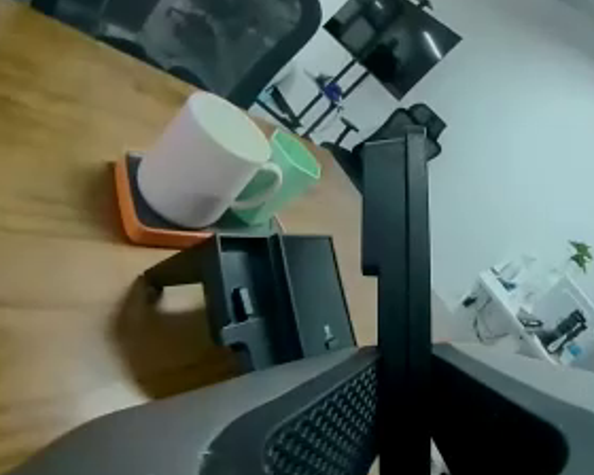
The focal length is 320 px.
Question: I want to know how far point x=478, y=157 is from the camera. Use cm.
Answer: 187.3

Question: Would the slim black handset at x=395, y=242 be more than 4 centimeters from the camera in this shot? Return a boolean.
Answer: true

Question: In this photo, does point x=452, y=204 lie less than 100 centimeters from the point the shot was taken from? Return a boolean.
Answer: false

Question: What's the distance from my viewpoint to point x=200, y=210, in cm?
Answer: 26.1

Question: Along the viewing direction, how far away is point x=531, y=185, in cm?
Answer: 167.3

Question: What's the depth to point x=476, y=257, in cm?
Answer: 188.1

